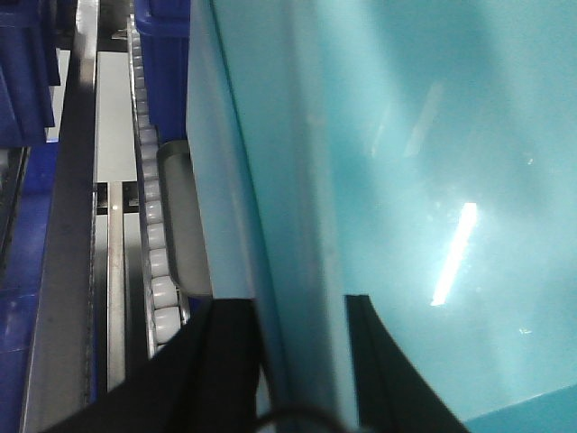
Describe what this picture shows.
A close-up view past dark gripper parts shows a smooth teal plastic surface with bright reflections, next to metal rails, a row of small pale rollers and dark blue plastic containers.
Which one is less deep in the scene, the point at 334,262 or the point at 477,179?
The point at 334,262
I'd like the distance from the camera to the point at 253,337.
9.6 cm
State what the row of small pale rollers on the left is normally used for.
Letting items slide along easily
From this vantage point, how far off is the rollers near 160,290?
44.6 cm
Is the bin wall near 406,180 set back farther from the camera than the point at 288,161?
Yep
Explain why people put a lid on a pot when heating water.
A lid keeps the heat in, so the water boils faster.
